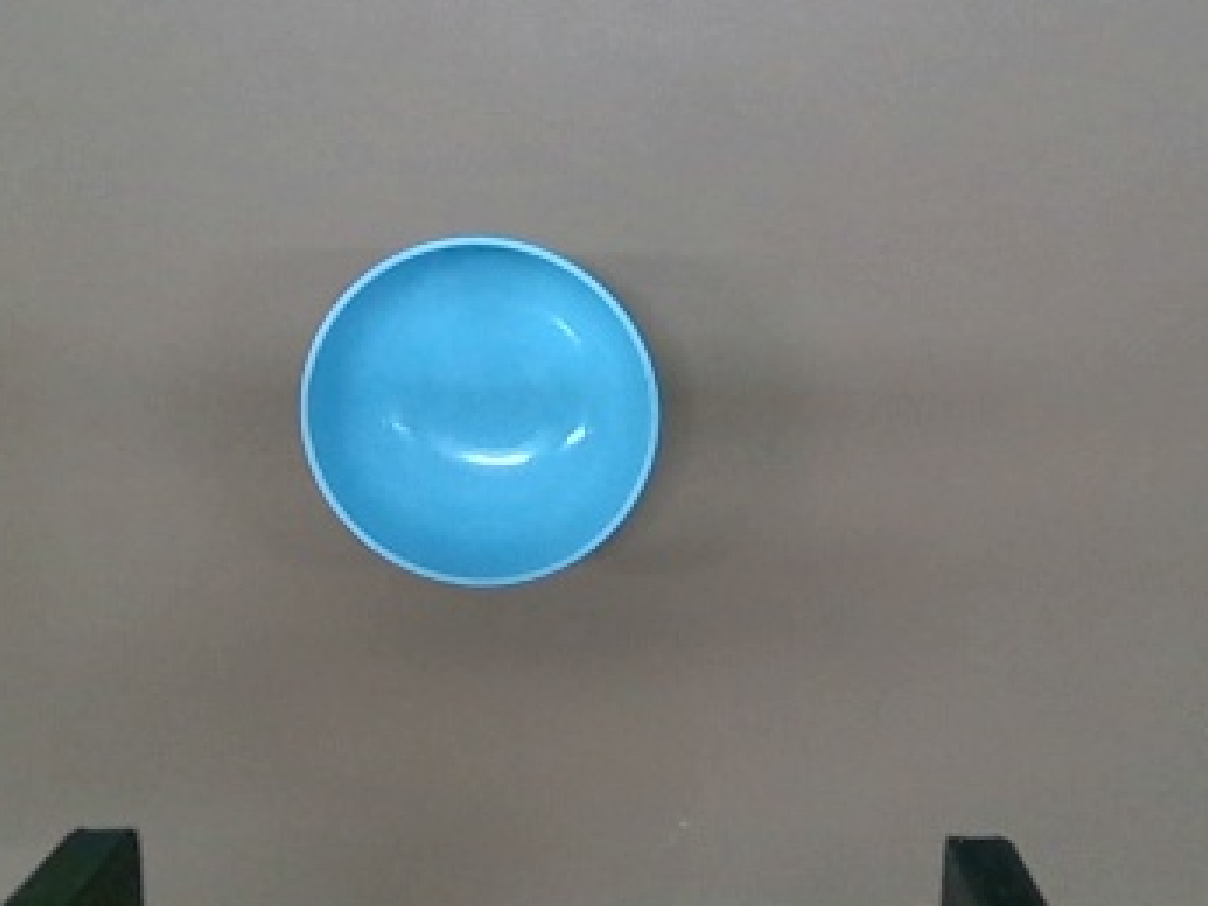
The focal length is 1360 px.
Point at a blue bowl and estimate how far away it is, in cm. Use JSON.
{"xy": [477, 383], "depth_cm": 54.8}
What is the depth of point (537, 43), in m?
0.53
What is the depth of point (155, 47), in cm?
52.8
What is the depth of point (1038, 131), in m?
0.54
